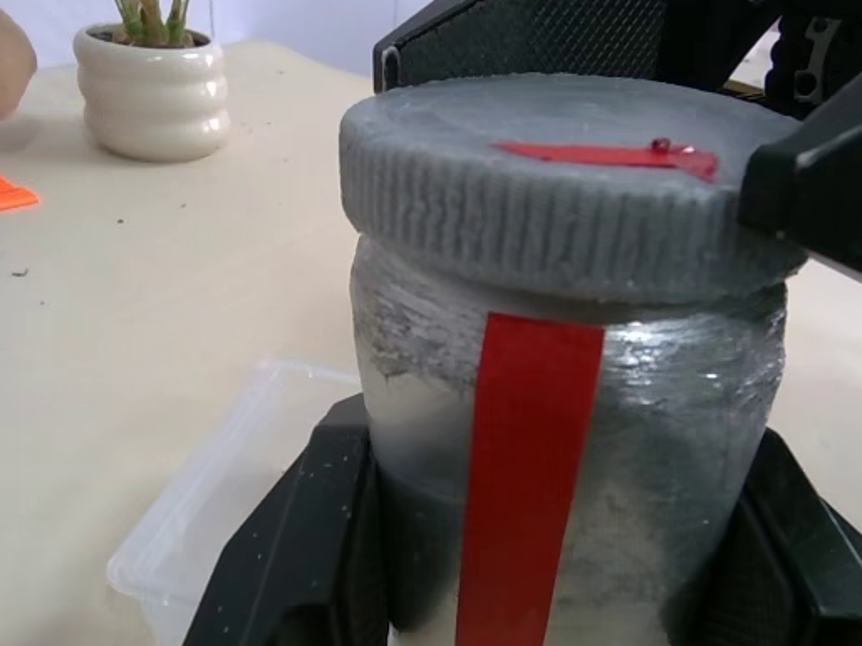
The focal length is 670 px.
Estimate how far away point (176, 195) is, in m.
0.433
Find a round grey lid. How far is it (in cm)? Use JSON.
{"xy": [502, 242], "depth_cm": 5.3}
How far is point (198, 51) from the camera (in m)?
0.438
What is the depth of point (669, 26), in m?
0.102
